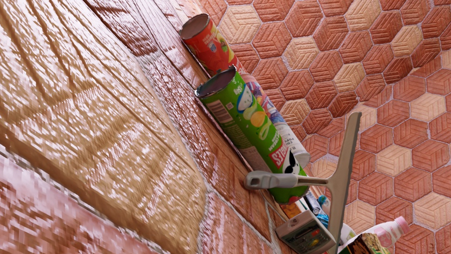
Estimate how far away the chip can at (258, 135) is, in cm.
66.1
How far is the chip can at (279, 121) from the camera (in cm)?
81.8
